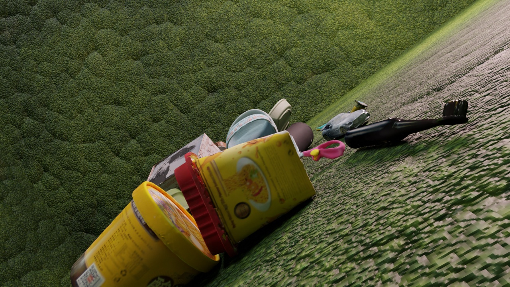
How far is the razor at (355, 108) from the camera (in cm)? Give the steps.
Opposite edges: (316, 128), (366, 103)
True span across the view ≈ 12.9 cm
Span in the image = √((366 − 316)² + (128 − 103)²) = 56 px
Focal length ≈ 370 px
Distance from the camera = focal length × true span ÷ span in the image = 370 × 12.9 ÷ 56 = 85.2 cm
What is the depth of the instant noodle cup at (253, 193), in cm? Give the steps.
Opposite edges: (191, 213), (302, 162)
True span across the view ≈ 13.7 cm
Span in the image = √((302 − 191)² + (213 − 162)²) = 122 px
Distance from the camera = focal length × true span ÷ span in the image = 370 × 13.7 ÷ 122 = 41.5 cm
